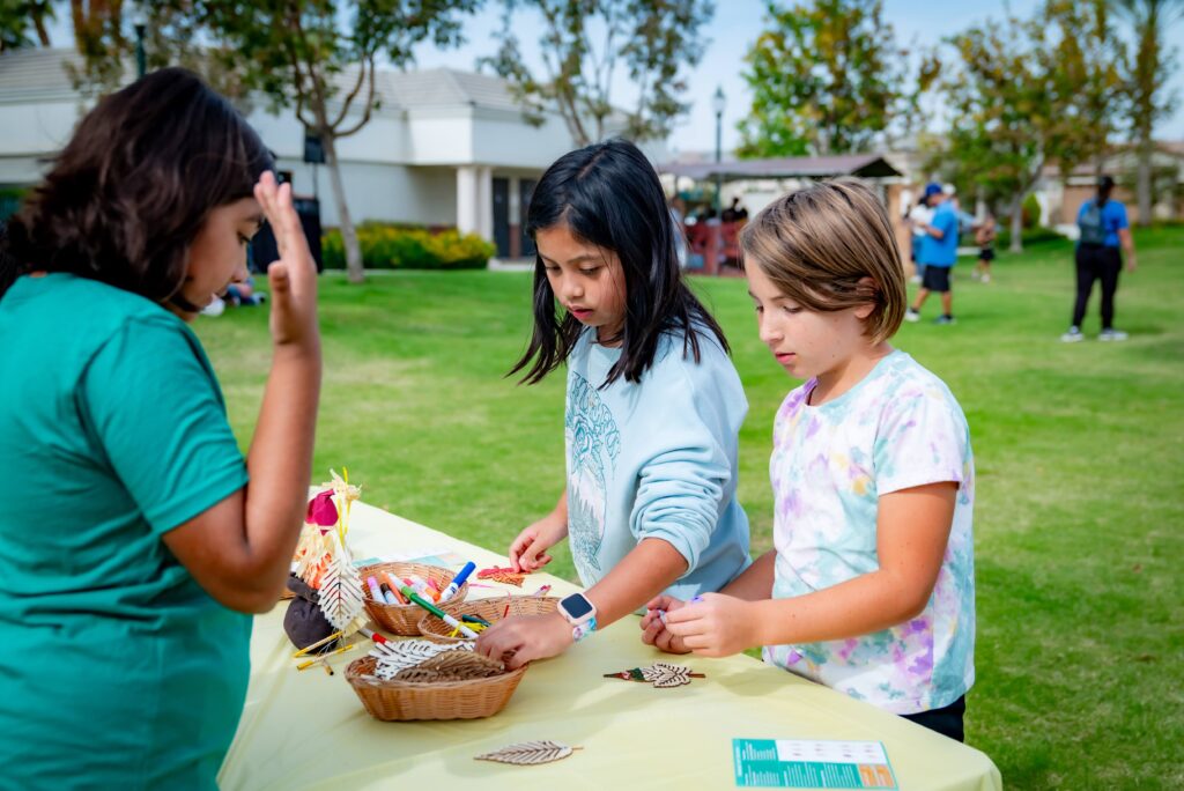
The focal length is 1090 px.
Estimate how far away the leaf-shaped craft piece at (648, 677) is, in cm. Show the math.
Edge pixels: (603, 675), (705, 675)
Actual span across the view ≈ 17.4 cm
Span in pixels = 705 − 603 = 102 px
Distance from the camera = focal length × actual span / span in pixels = 1090 × 17.4 / 102 = 185.9 cm
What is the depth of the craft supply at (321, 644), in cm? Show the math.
Edge pixels: (294, 656), (341, 635)
Actual span across the view ≈ 9.6 cm
Span in pixels = √((341 − 294)² + (656 − 635)²) = 51 px
Distance from the camera = focal length × actual span / span in pixels = 1090 × 9.6 / 51 = 205.2 cm
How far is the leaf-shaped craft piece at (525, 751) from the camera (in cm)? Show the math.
Edge pixels: (477, 760), (574, 747)
Actual span across the view ≈ 14.1 cm
Span in pixels = √((574 − 477)² + (760 − 747)²) = 98 px
Distance from the camera = focal length × actual span / span in pixels = 1090 × 14.1 / 98 = 156.8 cm
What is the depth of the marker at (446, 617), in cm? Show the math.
Edge pixels: (404, 589), (476, 638)
Actual span across the view ≈ 16.3 cm
Span in pixels = √((476 − 404)² + (638 − 589)²) = 87 px
Distance from the camera = focal length × actual span / span in pixels = 1090 × 16.3 / 87 = 204.2 cm
